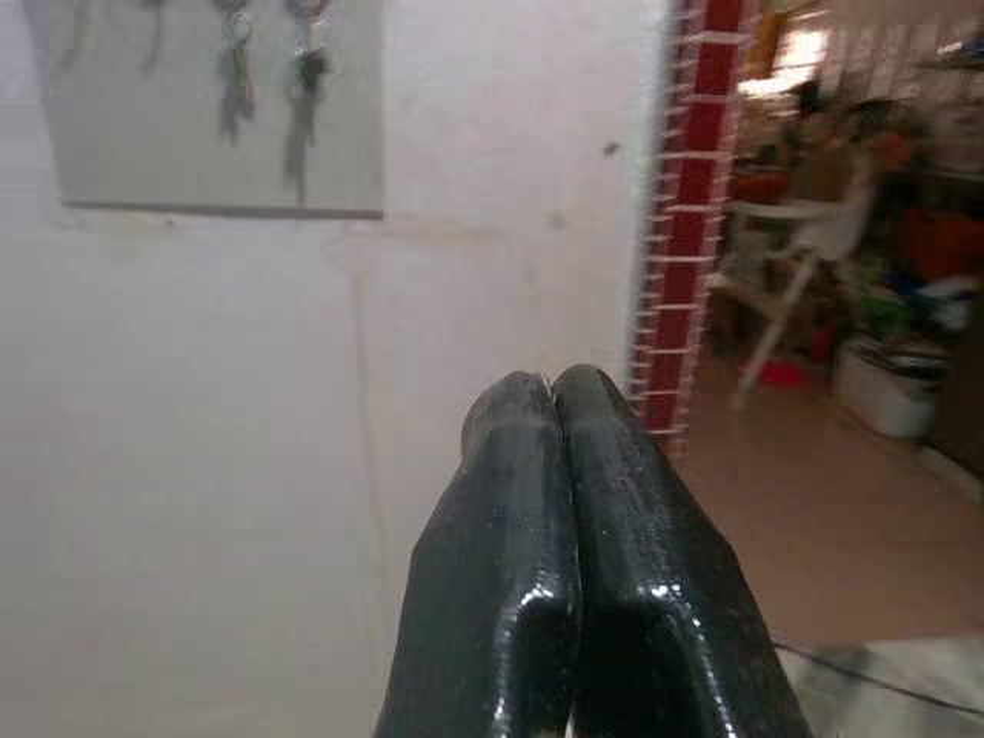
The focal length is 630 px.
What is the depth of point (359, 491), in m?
0.76
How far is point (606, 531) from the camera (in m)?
0.06
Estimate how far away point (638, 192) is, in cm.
71.7
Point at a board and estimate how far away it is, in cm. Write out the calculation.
Pixel: (199, 108)
Edges: (43, 109), (382, 109)
Apparent size = 382 − 43 = 339 px
Real size ≈ 30.6 cm
Distance from the camera = focal length × real size / apparent size = 630 × 30.6 / 339 = 56.9 cm
